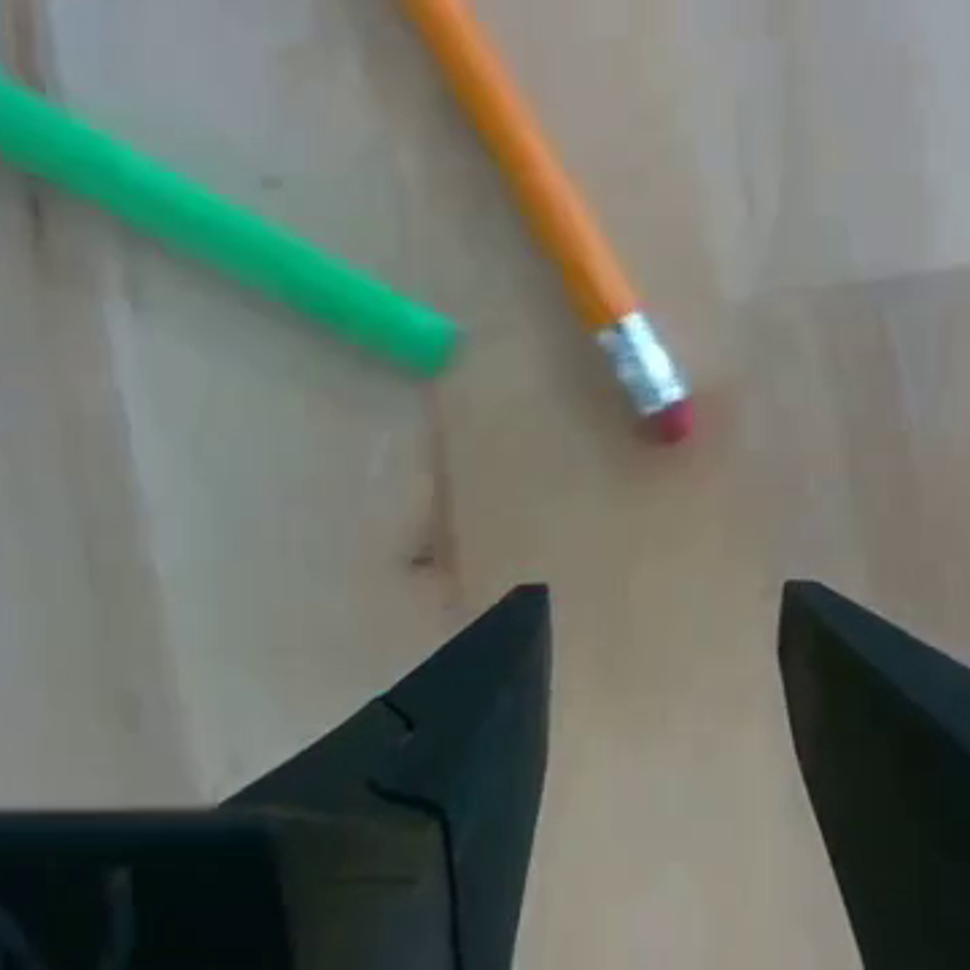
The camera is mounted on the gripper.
**Question:** hmm, the marker @ 98,168... left of my hand or right? Reply in plain English.
**Answer:** Aligning the TCP with the marker @ 98,168 requires a shift to the left.

**Question:** From where this photo was taken, how far away is the marker @ 98,168? No need to be exact. Reply in plain English.
**Answer:** The marker @ 98,168 has a depth from the camera of 5 inches.

**Question:** To point directly at the marker @ 98,168, which way does the arm need to shift in the wrist camera view, upward or downward? Reply in plain English.
**Answer:** Seen from the hand camera, aiming at the marker @ 98,168 calls for a shift up.

